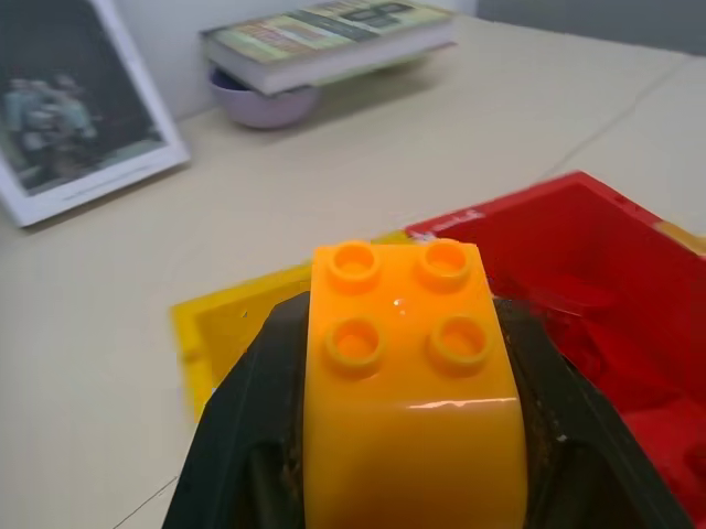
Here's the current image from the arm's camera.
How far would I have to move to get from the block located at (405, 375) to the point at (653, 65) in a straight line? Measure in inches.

29 in

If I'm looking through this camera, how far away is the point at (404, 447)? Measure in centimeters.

6 cm

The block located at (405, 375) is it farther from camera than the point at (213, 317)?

No

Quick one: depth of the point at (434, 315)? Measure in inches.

3 in

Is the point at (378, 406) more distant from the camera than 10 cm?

No

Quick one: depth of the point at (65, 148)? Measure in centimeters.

39 cm

